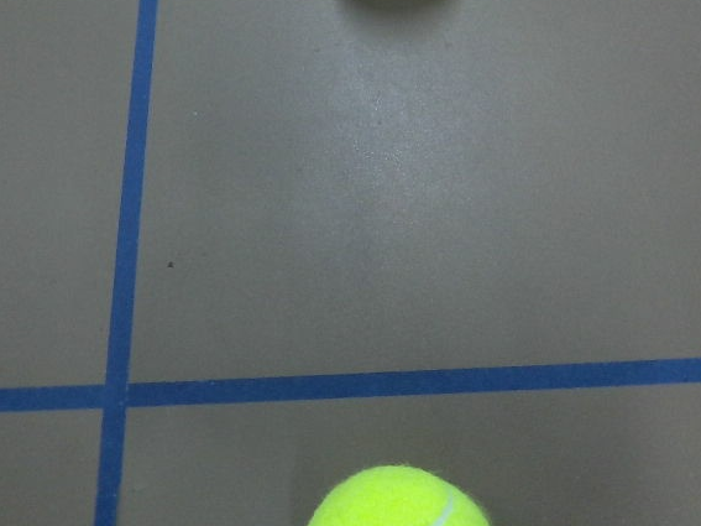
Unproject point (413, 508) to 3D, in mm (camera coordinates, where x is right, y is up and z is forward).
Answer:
(20, -77, 181)

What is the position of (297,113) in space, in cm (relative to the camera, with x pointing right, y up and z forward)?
(-2.6, 7.4, 28.1)

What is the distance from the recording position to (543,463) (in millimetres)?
235

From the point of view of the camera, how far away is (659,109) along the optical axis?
27.8 centimetres

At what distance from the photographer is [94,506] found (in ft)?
0.764

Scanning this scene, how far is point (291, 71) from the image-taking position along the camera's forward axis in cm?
28.8

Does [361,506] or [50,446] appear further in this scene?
[50,446]

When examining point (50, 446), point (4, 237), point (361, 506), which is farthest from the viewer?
point (4, 237)

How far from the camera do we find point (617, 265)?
257 mm

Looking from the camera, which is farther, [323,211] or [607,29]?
[607,29]

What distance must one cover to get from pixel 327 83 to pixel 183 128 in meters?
0.075

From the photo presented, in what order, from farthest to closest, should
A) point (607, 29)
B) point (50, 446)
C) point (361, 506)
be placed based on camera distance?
1. point (607, 29)
2. point (50, 446)
3. point (361, 506)

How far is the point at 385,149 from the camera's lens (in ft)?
0.902

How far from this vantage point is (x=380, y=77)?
28.6 centimetres

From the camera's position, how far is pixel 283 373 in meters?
0.246

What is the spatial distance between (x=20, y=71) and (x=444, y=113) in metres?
0.220

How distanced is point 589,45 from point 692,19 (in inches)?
2.19

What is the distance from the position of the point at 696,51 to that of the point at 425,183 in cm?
15.4

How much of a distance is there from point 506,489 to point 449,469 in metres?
0.024

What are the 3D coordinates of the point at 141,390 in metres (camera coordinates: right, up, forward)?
(-0.091, -0.055, 0.245)

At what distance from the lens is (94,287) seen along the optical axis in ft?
0.848

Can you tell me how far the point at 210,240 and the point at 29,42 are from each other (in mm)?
154

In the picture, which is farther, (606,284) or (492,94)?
(492,94)
